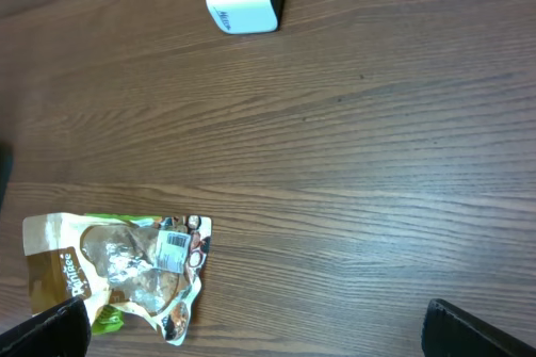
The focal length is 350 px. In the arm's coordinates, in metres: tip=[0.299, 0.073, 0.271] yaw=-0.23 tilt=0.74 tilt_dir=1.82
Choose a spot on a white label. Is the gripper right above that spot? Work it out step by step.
White label: pixel (173, 240)
Where the gripper would land: (364, 280)
Offset right in the image ≈ -0.232 m
Offset up in the image ≈ 0.045 m
Image right, in the arm's axes = (cos(yaw), sin(yaw)) = (cos(-0.23), sin(-0.23)) = (0.974, -0.228)
Image up, in the arm's axes = (-sin(yaw), cos(yaw)) = (0.228, 0.974)
Move = offset right × image right + offset up × image up = -0.232 × (0.974, -0.228) + 0.045 × (0.228, 0.974) = (-0.216, 0.097) m
Goal = tip + move = (0.299, 0.073) + (-0.216, 0.097) = (0.083, 0.170) m
Length of the move = √((-0.216)² + 0.097²) = 0.237 m
Lined up (within 0.02 m)? 0.237 ≥ 0.02, so no
